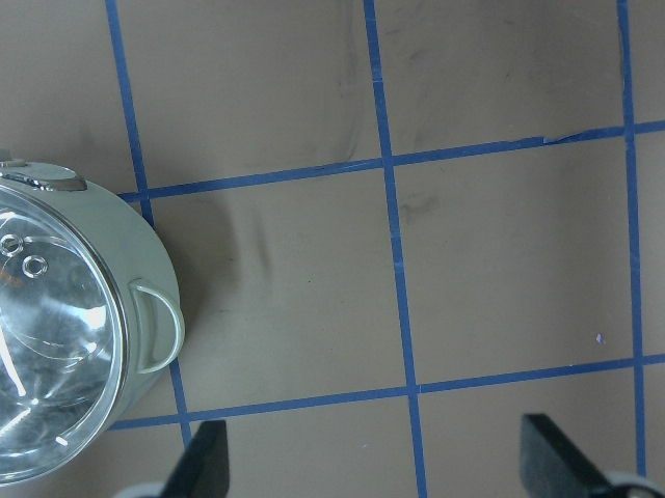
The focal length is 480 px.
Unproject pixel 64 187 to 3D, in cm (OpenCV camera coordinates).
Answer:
(-22.2, -4.8, 38.9)

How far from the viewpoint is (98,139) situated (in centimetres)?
46.8

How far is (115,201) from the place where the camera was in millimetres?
438

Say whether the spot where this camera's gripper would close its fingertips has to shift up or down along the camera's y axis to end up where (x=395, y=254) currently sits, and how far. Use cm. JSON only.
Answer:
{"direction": "up", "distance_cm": 5.1}

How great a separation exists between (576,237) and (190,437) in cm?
45.1

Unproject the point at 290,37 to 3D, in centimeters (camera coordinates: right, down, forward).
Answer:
(-4.6, -19.7, 45.3)

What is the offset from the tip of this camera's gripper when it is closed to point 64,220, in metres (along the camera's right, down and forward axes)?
(-0.211, -0.079, 0.191)

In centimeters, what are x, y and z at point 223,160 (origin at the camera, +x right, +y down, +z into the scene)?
(-11.2, -8.4, 47.0)

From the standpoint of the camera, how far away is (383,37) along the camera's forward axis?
0.453 meters

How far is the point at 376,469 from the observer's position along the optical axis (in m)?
0.517

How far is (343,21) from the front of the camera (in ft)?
1.479

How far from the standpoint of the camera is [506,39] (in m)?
0.453

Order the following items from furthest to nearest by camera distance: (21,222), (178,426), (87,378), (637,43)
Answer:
(178,426) → (637,43) → (87,378) → (21,222)

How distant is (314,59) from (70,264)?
0.293m

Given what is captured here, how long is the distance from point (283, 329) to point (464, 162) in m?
0.248

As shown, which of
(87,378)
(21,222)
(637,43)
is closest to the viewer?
(21,222)

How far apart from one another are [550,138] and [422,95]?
131 millimetres

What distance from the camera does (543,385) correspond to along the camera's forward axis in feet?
1.650

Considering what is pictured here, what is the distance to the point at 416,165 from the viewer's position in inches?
18.52

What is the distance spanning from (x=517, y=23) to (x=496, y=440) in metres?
0.422

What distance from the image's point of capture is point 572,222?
47.8 centimetres

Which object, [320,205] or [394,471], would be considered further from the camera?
[394,471]

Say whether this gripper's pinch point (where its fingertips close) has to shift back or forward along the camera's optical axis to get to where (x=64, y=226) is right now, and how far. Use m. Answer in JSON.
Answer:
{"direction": "forward", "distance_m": 0.188}

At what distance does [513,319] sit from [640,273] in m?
0.135

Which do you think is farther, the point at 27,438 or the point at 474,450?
the point at 474,450

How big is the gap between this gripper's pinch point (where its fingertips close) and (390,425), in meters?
0.377
